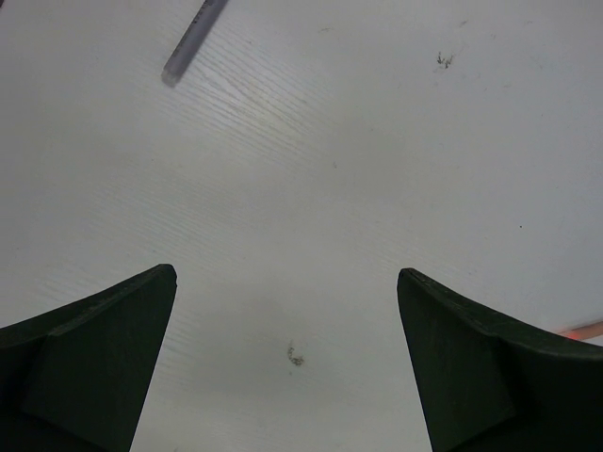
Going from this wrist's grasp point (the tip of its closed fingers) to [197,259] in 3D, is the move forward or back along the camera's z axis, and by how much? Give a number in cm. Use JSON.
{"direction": "forward", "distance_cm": 12.2}

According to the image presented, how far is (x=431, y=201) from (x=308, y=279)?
0.123 m

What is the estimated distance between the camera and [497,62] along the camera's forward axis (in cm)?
31.1

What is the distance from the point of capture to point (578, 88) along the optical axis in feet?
1.091

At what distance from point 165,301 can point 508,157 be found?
0.313m

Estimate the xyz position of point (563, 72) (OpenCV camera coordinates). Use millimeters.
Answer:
(239, -144, 327)

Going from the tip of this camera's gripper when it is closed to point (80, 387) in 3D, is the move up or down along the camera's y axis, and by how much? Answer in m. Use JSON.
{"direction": "down", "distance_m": 0.020}

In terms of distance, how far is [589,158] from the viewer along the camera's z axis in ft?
1.127

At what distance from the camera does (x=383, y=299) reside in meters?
0.309

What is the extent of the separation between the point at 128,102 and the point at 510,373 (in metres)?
0.266

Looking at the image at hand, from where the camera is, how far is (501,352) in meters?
0.074

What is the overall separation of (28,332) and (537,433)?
0.104 metres

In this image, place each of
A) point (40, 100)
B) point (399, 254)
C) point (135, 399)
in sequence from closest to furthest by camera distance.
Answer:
point (135, 399)
point (40, 100)
point (399, 254)

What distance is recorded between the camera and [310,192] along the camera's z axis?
285 mm

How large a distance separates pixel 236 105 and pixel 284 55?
5.2cm

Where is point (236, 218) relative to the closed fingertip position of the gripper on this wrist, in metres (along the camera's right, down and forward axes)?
(-0.040, -0.026, 0.125)

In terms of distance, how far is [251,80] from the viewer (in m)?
0.267

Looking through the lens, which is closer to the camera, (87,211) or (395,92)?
(87,211)

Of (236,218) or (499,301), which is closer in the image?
(236,218)

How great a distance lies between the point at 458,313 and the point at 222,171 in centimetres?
20.9

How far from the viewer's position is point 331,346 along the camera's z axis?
0.992 feet

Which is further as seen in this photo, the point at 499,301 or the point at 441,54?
the point at 499,301

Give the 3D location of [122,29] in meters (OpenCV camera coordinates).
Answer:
(-0.118, -0.136, 0.246)

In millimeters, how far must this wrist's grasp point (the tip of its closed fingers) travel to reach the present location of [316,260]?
144

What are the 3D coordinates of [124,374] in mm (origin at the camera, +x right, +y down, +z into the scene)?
(-51, 42, 108)

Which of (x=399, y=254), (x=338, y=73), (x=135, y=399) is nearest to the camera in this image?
(x=135, y=399)

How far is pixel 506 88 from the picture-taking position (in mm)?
316
